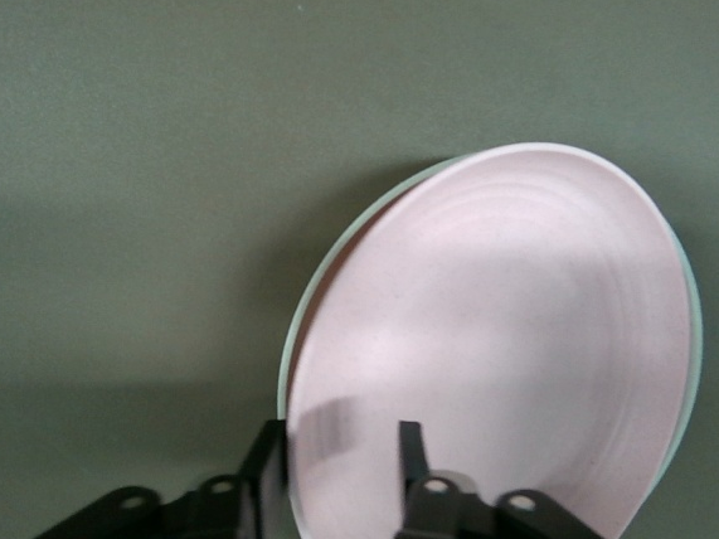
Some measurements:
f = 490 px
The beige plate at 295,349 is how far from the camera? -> The beige plate at 295,349 sits about 7.5 in away.
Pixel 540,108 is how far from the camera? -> Pixel 540,108 sits about 8.3 in away.
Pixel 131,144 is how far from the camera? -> Pixel 131,144 sits about 7.0 in away.
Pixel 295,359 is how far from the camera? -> Pixel 295,359 sits about 7.3 in away.
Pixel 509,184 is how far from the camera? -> Pixel 509,184 sits about 7.6 in away.
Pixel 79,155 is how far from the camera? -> Pixel 79,155 sits about 6.9 in away.
